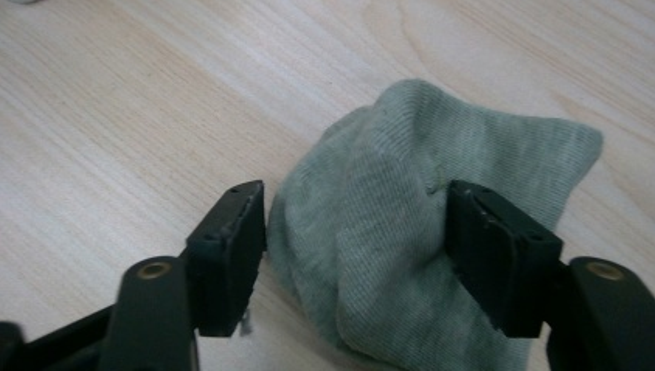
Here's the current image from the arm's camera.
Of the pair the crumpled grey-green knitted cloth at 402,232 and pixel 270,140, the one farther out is pixel 270,140.
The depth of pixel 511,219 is seven centimetres.
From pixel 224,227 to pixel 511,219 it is six centimetres.
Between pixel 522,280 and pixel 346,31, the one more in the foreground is pixel 522,280.
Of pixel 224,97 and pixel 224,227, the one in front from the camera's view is pixel 224,227.
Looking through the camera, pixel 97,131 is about twelve centimetres away.
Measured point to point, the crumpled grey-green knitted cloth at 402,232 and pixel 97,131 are eleven centimetres apart.
